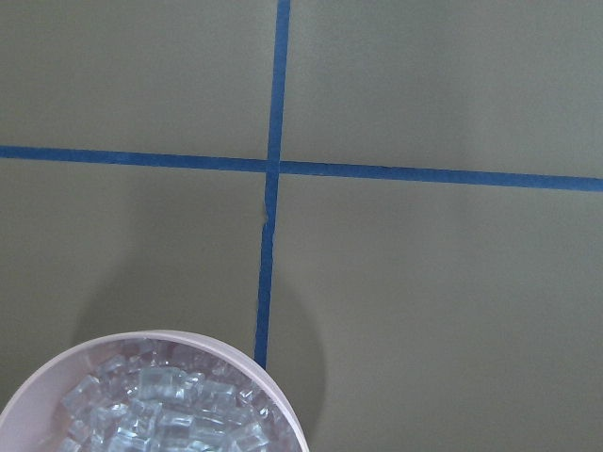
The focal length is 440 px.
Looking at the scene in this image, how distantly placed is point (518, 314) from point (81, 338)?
34.9cm

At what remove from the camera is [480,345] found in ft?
1.114

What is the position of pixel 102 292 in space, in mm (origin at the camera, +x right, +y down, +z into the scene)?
(-162, 55, 353)

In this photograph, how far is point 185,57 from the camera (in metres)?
0.347

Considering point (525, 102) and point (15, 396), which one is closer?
point (15, 396)

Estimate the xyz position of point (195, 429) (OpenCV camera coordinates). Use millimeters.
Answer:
(-71, 136, 289)

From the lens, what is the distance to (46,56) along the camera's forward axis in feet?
1.155

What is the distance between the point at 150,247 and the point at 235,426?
0.498 feet

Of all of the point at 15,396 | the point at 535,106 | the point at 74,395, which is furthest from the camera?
the point at 535,106

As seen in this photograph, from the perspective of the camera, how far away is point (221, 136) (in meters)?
0.346

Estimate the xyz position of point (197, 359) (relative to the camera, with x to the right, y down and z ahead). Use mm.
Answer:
(-71, 91, 294)

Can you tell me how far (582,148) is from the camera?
0.334 meters

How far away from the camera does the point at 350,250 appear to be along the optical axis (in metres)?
0.343

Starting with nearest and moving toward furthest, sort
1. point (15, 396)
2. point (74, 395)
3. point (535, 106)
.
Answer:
1. point (15, 396)
2. point (74, 395)
3. point (535, 106)

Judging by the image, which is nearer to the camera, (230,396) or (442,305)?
(230,396)

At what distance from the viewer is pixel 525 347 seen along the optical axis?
1.109 ft

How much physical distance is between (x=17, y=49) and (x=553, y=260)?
45.9 centimetres

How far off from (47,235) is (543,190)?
39.5 centimetres

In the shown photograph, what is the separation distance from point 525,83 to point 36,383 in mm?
396

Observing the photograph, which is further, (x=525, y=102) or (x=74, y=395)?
(x=525, y=102)

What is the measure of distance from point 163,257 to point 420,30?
27.0 cm

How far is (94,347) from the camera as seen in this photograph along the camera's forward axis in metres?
0.264

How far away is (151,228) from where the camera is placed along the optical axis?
35.0cm
